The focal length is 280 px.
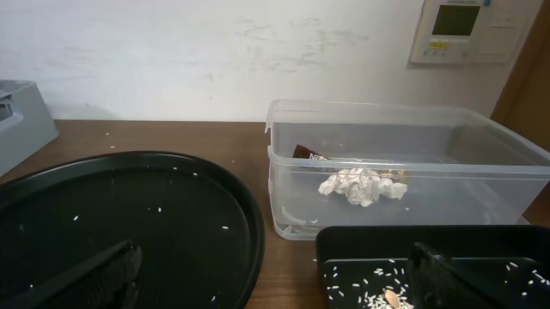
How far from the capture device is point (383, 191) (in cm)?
31.0

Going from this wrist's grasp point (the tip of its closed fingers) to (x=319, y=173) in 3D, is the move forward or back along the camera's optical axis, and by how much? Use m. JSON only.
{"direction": "forward", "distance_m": 0.195}

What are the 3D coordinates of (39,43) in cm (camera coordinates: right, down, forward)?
(-45.1, -21.3, 53.3)

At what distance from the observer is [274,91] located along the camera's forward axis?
0.603 metres

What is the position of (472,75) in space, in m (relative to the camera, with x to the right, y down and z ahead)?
(0.441, -0.173, 0.609)

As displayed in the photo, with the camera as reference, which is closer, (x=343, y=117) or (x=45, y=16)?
(x=343, y=117)

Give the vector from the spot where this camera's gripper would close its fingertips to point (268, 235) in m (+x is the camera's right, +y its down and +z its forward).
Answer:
(-0.005, 0.063, 0.237)

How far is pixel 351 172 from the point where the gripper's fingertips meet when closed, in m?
0.213

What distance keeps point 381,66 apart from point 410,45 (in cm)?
6.8

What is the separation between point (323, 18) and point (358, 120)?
0.239 m

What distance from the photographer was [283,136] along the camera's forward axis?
42.3cm

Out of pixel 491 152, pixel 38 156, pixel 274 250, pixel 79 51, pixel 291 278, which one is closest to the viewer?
pixel 291 278

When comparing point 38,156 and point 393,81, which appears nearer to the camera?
point 38,156

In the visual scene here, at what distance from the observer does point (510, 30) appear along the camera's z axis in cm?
56.2

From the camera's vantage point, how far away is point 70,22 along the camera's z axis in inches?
20.47

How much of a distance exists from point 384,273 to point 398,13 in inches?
19.47

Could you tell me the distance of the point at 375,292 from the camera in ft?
0.876

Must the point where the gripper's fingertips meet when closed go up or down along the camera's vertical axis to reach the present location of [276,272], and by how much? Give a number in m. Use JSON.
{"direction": "down", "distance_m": 0.088}

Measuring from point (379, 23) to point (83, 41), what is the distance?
0.581 metres

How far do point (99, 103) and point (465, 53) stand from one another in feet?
2.575

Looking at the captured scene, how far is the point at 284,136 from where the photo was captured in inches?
16.69

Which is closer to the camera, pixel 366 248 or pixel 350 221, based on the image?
pixel 366 248

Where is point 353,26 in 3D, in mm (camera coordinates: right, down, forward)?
(161, -253, 551)

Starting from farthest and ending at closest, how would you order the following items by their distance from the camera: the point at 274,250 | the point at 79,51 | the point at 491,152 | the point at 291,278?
the point at 79,51 > the point at 491,152 > the point at 274,250 > the point at 291,278

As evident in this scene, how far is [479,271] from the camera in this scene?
0.292 m

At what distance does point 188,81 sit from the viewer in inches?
23.01

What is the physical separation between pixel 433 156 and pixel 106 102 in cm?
65.6
